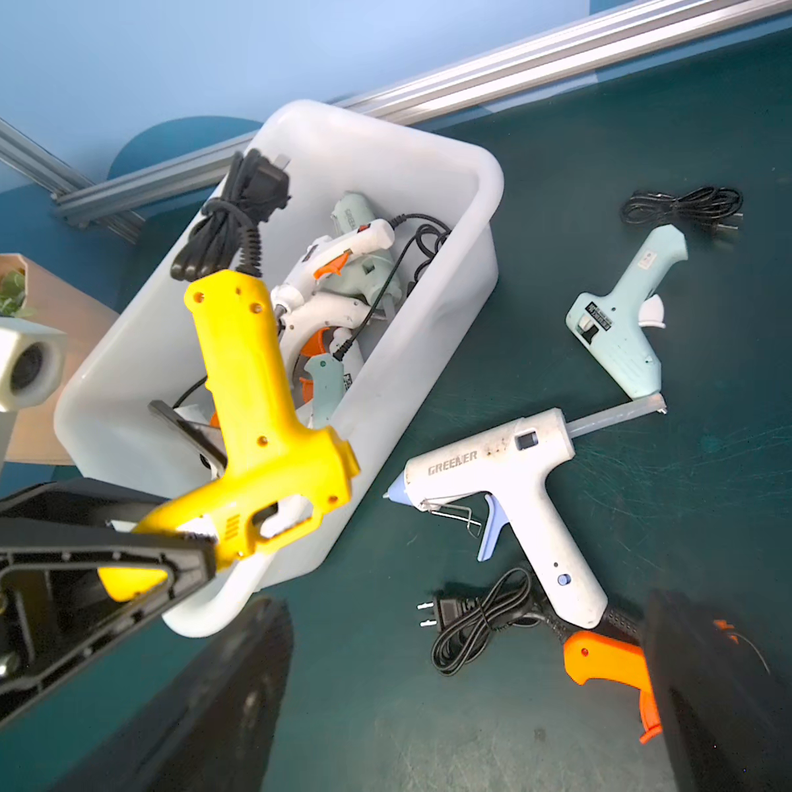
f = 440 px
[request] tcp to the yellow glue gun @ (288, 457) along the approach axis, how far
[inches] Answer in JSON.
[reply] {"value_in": 4.2}
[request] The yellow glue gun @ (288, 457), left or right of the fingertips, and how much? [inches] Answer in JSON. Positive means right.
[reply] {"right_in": -3.2}
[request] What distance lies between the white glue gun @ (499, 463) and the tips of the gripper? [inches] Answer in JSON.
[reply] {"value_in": 10.3}
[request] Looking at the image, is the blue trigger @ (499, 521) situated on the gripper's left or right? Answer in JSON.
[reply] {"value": "right"}
